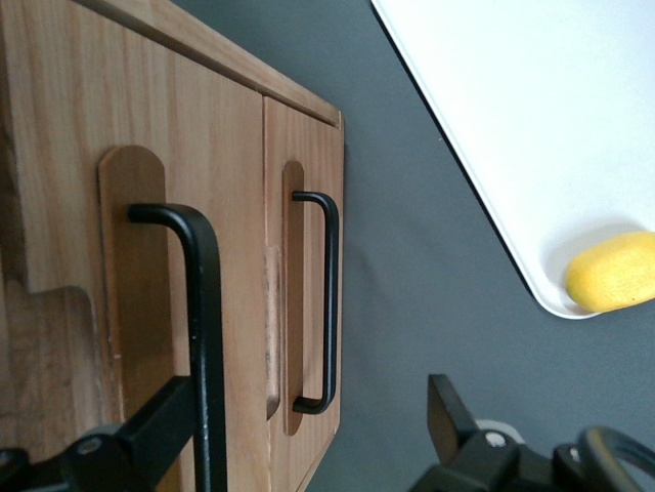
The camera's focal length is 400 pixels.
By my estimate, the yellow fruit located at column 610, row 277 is 0.298 m from the camera.
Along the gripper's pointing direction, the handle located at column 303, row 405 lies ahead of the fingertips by 0.139 m.
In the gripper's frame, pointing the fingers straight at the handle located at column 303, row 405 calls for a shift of 0.013 m to the left and 0.088 m down.
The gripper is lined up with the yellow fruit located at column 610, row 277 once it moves 0.221 m to the right and 0.011 m up.
